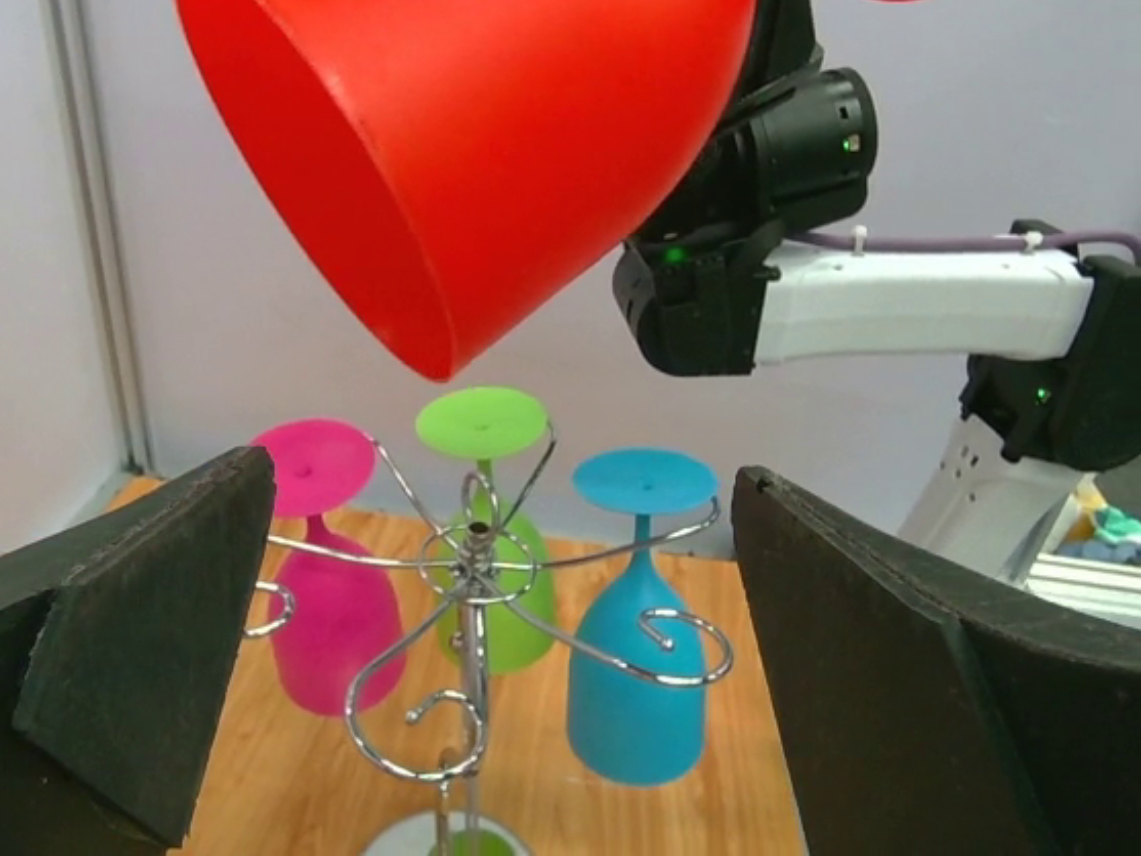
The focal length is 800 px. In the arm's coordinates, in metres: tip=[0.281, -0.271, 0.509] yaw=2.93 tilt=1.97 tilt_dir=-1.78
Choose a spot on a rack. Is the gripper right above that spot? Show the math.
Rack: at (472, 570)
Going straight down, the gripper lands at: (496, 471)
Error right in the picture ≈ -0.008 m
Error up in the picture ≈ 0.167 m, after correcting for the viewing angle (in raw pixels, the point is below the landing spot)
Picture right, in the arm's axes = (cos(yaw), sin(yaw)) = (cos(2.93), sin(2.93)) = (-0.978, 0.210)
Picture up, in the arm's axes = (-sin(yaw), cos(yaw)) = (-0.210, -0.978)
Move = error right × picture right + error up × picture up = -0.008 × (-0.978, 0.210) + 0.167 × (-0.210, -0.978) = (-0.027, -0.165) m
Goal = tip + move = (0.281, -0.271) + (-0.027, -0.165) = (0.254, -0.436) m
Distance to move = √((-0.027)² + (-0.165)²) = 0.167 m
Lined up (within 0.02 m)? 0.167 ≥ 0.02, so no
